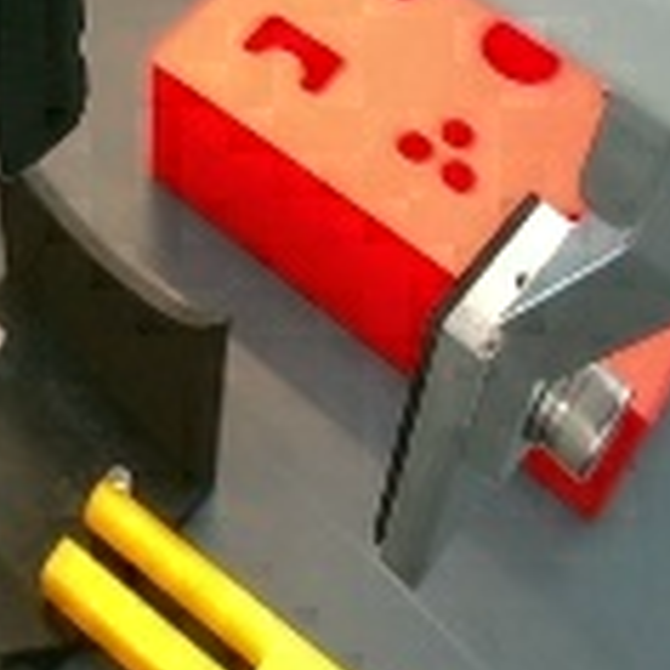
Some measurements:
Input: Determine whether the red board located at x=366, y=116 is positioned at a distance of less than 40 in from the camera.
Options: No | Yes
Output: Yes
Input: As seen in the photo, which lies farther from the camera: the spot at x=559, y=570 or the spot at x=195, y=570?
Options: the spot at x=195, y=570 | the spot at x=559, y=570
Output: the spot at x=559, y=570
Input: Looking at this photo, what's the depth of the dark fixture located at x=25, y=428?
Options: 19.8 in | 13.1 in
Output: 13.1 in
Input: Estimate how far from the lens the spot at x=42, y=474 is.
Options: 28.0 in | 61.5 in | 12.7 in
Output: 12.7 in
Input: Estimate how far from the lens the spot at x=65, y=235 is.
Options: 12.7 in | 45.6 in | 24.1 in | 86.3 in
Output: 12.7 in
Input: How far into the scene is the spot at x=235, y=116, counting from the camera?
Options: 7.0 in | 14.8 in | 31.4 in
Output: 14.8 in
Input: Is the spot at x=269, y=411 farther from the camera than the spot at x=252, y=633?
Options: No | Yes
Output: Yes
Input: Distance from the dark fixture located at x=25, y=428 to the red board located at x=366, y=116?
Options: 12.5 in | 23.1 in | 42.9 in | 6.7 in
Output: 6.7 in
